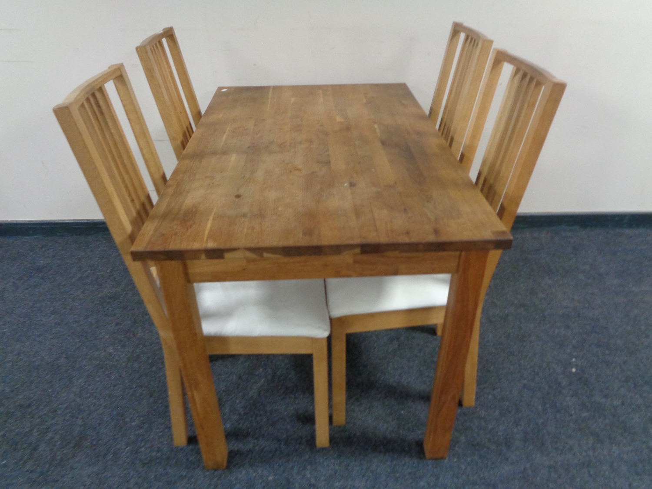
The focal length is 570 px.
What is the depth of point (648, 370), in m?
1.75
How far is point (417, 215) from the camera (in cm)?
118.3
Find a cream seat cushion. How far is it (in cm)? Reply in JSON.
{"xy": [263, 308], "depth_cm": 136.4}
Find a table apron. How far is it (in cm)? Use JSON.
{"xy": [321, 267], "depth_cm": 116.7}
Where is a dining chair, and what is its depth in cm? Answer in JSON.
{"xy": [215, 301], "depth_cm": 138.6}
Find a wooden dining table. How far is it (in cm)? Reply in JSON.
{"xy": [319, 219], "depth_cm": 117.1}
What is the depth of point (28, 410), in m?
1.64
